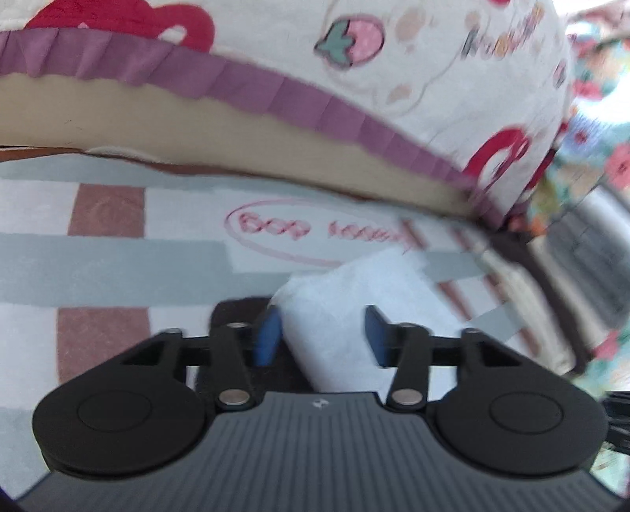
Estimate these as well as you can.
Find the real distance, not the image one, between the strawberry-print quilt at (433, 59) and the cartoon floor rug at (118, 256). Approximately 410 mm
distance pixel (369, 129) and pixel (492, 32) Approximately 259 mm
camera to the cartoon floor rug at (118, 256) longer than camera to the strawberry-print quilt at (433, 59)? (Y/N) N
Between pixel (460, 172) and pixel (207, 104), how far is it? Approximately 459 mm
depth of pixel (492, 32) Approximately 285 mm
